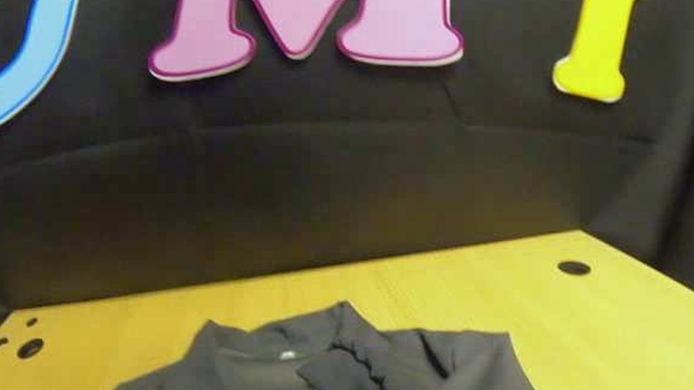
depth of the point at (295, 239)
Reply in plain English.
Estimated at 53.2 cm.
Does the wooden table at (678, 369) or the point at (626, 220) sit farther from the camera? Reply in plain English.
The point at (626, 220), by depth.
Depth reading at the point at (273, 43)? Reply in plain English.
The camera is 41.1 cm from the point at (273, 43).
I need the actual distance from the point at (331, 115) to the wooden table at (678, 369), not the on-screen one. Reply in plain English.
About 52.3 cm, straight-line.
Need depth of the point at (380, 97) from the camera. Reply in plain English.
Close to 46.2 cm.
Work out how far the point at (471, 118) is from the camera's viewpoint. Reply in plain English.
It's about 49.1 cm away.
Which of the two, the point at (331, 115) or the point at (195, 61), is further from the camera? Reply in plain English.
Looks like the point at (331, 115).
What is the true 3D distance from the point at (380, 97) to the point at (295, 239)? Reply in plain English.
It's about 24.3 cm.
